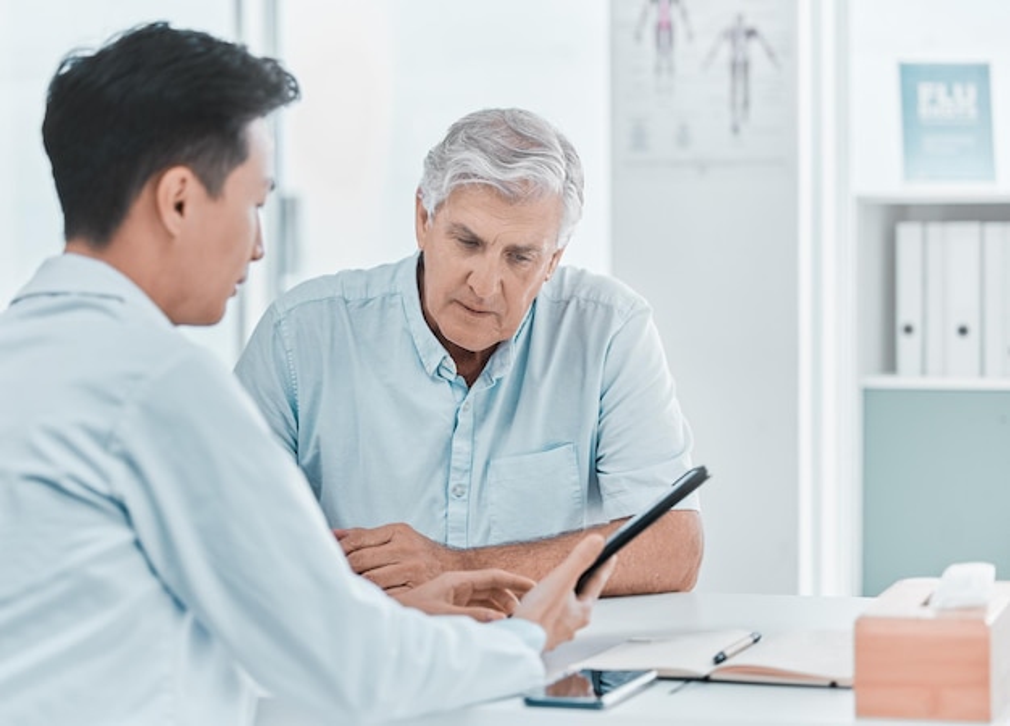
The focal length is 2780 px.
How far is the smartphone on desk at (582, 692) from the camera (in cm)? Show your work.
Edges: (523, 699), (656, 675)
Real size ≈ 17.1 cm
Apparent size = √((656 - 523)² + (699 - 675)²) = 135 px
Distance = focal length · real size / apparent size = 2780 · 17.1 / 135 = 352.1 cm
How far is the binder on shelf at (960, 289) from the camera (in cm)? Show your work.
Edges: (962, 222), (962, 376)
Real size ≈ 32.2 cm
Apparent size = 376 - 222 = 154 px
Distance = focal length · real size / apparent size = 2780 · 32.2 / 154 = 581.3 cm
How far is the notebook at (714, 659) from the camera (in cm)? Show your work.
Edges: (577, 665), (853, 665)
Real size ≈ 37.7 cm
Apparent size = 853 - 577 = 276 px
Distance = focal length · real size / apparent size = 2780 · 37.7 / 276 = 379.7 cm
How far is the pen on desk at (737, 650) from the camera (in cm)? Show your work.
Edges: (712, 661), (761, 633)
Real size ≈ 7.9 cm
Apparent size = √((761 - 712)² + (661 - 633)²) = 56 px
Distance = focal length · real size / apparent size = 2780 · 7.9 / 56 = 392.2 cm
